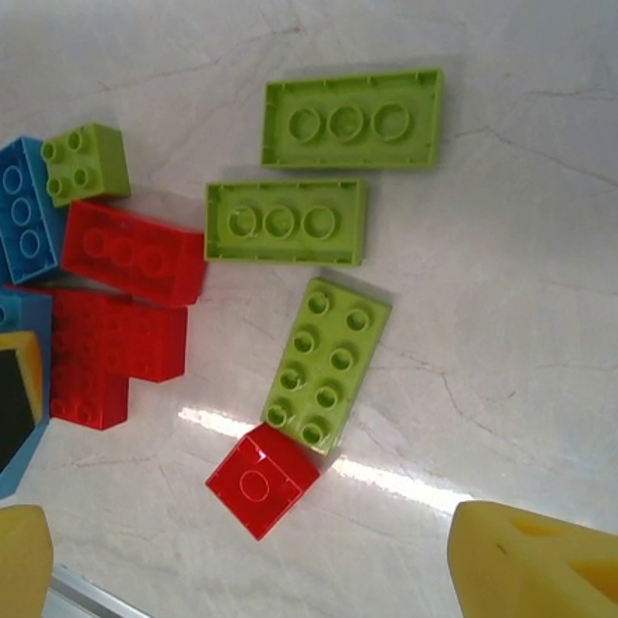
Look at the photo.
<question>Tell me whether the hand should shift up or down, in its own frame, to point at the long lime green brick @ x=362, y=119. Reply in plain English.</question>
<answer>In the gripper's own frame, pointing straight at the long lime green brick @ x=362, y=119 requires the gripper to move up.</answer>
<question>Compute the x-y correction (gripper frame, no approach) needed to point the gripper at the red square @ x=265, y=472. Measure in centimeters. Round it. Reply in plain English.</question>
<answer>The sideways and vertical offset from the gripper's axis to the red square @ x=265, y=472 is 1 cm to the right and 7 cm down.</answer>
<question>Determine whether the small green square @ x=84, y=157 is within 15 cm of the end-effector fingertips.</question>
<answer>no</answer>
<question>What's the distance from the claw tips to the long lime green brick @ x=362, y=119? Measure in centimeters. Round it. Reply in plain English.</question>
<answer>Straight-line range from the fingertips to the long lime green brick @ x=362, y=119: 15 cm.</answer>
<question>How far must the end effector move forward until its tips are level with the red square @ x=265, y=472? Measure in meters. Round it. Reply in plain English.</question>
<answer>The along-axis distance from the fingertips to the red square @ x=265, y=472 works out to 0.10 m.</answer>
